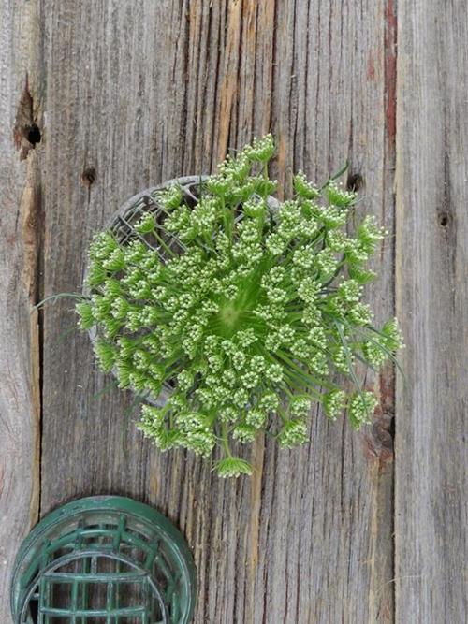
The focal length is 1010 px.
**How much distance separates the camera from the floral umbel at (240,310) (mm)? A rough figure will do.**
380 mm.

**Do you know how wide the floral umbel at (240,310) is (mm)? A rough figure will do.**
115 mm.

